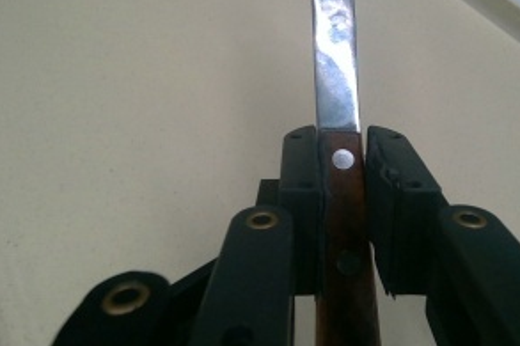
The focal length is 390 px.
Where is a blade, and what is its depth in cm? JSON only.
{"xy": [336, 84], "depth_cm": 10.0}
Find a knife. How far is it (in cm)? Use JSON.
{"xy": [346, 300], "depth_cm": 7.9}
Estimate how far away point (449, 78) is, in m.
0.186
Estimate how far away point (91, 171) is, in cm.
14.8
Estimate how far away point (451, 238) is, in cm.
6.4
